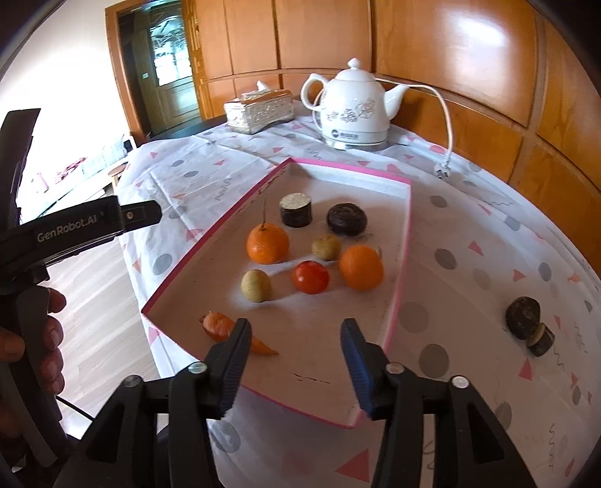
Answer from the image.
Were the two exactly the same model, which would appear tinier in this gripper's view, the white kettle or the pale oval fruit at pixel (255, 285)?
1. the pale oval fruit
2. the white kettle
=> 2
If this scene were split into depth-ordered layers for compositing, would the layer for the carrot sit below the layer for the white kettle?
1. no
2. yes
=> 1
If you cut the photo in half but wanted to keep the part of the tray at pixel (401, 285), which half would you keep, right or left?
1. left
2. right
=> 2
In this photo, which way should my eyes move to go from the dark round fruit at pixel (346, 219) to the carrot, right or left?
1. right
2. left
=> 2
